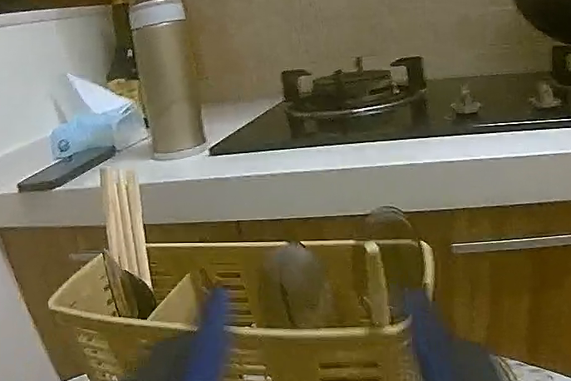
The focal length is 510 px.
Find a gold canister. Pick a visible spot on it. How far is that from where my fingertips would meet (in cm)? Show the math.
Where the fingertips would meet: at (324, 318), depth ≈ 12.9 cm
Gold canister: at (159, 20), depth ≈ 58.7 cm
Ahead = object depth - fingertip depth = 58.7 - 12.9 = 45.8 cm
Right of the fingertips ≈ -19.9 cm
Down from the fingertips ≈ -22.9 cm
Straight-line distance = sqrt(ahead^2 + right^2 + down^2) = sqrt(45.8^2 + (-19.9)^2 + (-22.9)^2) = 54.9 cm
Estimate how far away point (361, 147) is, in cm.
55.2
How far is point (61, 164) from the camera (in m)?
0.663
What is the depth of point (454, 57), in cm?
100.0
